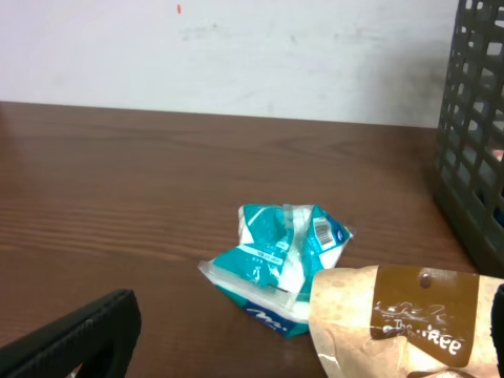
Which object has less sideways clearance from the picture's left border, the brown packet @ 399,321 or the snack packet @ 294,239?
the snack packet
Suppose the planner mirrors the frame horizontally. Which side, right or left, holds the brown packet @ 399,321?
left
